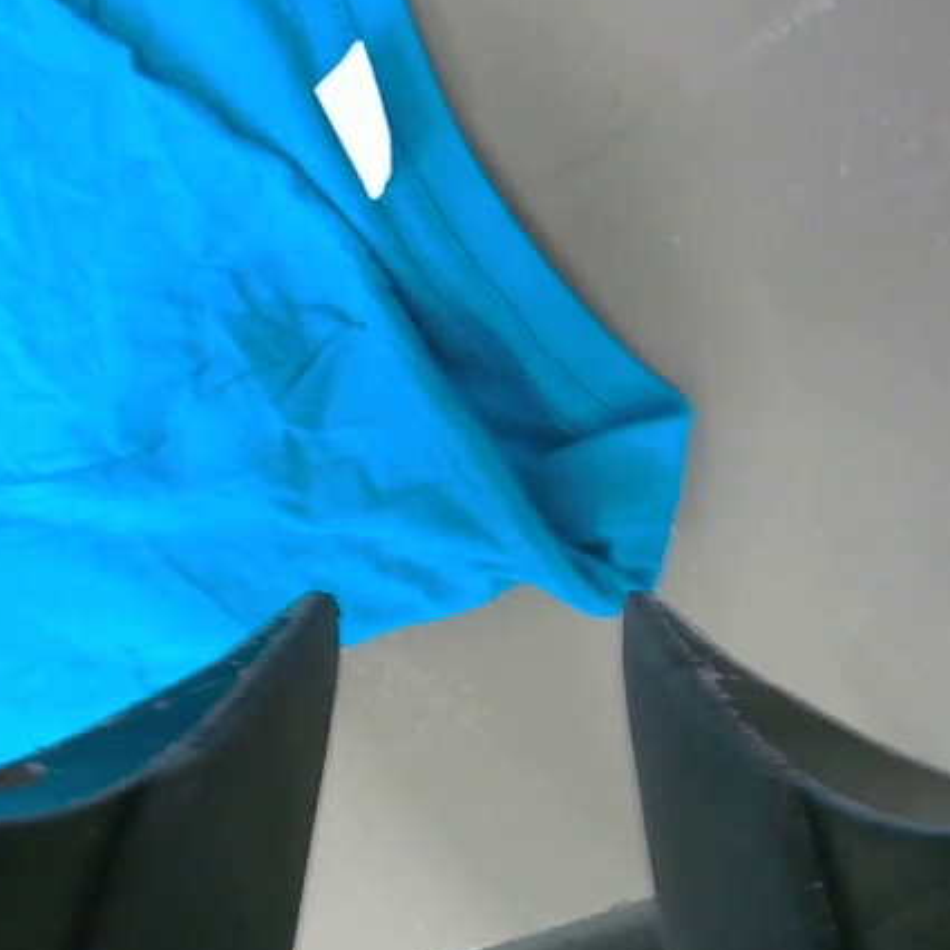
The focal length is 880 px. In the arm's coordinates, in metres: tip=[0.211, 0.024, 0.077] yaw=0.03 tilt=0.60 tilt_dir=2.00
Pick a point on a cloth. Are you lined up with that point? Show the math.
Cloth: at (130, 383)
Spot straight below the gripper: (529, 524)
Offset right in the image ≈ -0.098 m
Offset up in the image ≈ 0.023 m
Image right, in the arm's axes = (cos(yaw), sin(yaw)) = (cos(0.03), sin(0.03)) = (1.000, 0.030)
Image up, in the arm's axes = (-sin(yaw), cos(yaw)) = (-0.030, 1.000)
Move = offset right × image right + offset up × image up = -0.098 × (1.000, 0.030) + 0.023 × (-0.030, 1.000) = (-0.099, 0.020) m
Target = tip + move = (0.211, 0.024) + (-0.099, 0.020) = (0.112, 0.044) m
Distance to move = √((-0.099)² + 0.020²) = 0.101 m
Lined up (within 0.02 m)? 0.101 ≥ 0.02, so no
